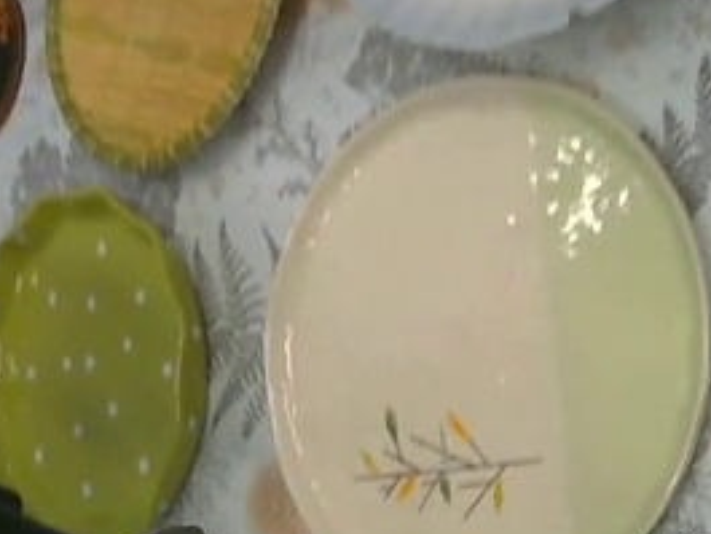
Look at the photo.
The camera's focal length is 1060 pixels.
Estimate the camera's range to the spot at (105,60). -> about 58.2 centimeters
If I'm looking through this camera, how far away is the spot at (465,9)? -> about 38.9 centimeters
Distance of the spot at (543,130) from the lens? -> about 40.6 centimeters
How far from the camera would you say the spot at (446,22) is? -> about 39.2 centimeters
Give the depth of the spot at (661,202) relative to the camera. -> about 36.8 centimeters
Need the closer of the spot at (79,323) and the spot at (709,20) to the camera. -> the spot at (709,20)
